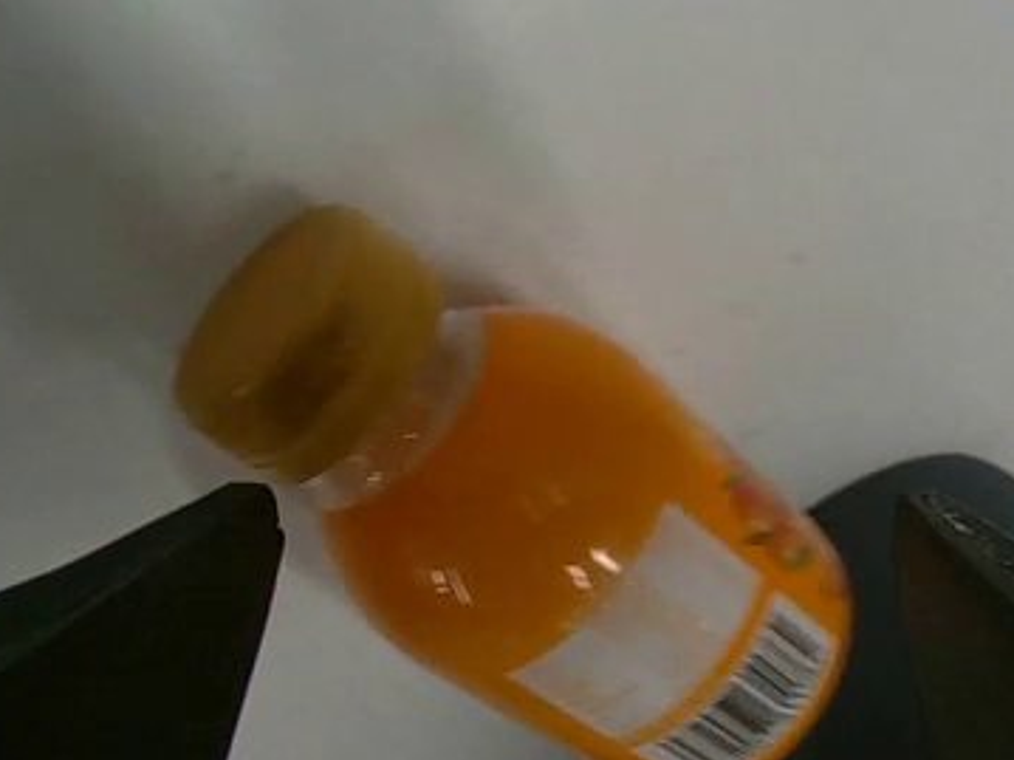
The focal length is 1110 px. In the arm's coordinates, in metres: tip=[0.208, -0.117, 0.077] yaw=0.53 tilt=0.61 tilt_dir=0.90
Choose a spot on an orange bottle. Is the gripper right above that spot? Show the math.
Orange bottle: at (540, 526)
Going straight down, the gripper lands at: (513, 420)
Error right in the image ≈ -0.002 m
Error up in the image ≈ -0.012 m
Image right, in the arm's axes = (cos(yaw), sin(yaw)) = (cos(0.53), sin(0.53)) = (0.863, 0.506)
Image up, in the arm's axes = (-sin(yaw), cos(yaw)) = (-0.506, 0.863)
Move = error right × image right + error up × image up = -0.002 × (0.863, 0.506) + (-0.012) × (-0.506, 0.863) = (0.004, -0.011) m
Target = tip + move = (0.208, -0.117) + (0.004, -0.011) = (0.212, -0.128) m
Distance to move = √(0.004² + (-0.011)²) = 0.012 m
Lined up (within 0.02 m)? 0.012 < 0.02, so yes
